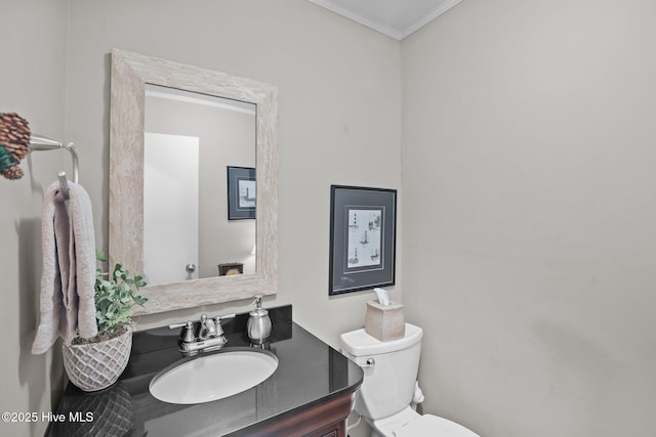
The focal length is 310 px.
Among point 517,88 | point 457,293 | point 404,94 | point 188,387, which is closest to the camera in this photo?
point 188,387

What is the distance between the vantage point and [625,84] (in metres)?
1.06

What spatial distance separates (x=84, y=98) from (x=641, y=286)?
198 centimetres

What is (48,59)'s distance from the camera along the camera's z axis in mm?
843

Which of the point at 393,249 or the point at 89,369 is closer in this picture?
the point at 89,369

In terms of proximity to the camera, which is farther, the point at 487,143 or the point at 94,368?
the point at 487,143

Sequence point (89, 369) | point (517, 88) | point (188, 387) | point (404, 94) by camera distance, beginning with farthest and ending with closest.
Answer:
point (404, 94) > point (517, 88) > point (188, 387) > point (89, 369)

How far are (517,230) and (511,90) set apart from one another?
0.62 m

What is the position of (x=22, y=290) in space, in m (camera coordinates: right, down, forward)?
(-0.66, 0.16, 0.68)

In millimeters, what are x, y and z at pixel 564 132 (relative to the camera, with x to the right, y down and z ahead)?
(914, -333, 1210)

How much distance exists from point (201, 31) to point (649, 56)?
1.61 m

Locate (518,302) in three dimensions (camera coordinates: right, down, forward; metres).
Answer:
(0.82, 0.36, 1.35)

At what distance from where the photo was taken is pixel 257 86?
140cm

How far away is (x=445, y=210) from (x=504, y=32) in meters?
0.85

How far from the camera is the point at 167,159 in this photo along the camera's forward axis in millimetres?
1215

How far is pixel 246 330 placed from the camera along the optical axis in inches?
53.0

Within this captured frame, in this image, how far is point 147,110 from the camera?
3.87ft

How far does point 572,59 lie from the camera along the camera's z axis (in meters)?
1.19

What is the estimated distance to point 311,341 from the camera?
4.21 feet

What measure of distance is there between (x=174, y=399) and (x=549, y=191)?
5.17ft

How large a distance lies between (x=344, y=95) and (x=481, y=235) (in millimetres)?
1008

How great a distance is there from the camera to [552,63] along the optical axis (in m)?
1.24

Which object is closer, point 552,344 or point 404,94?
point 552,344
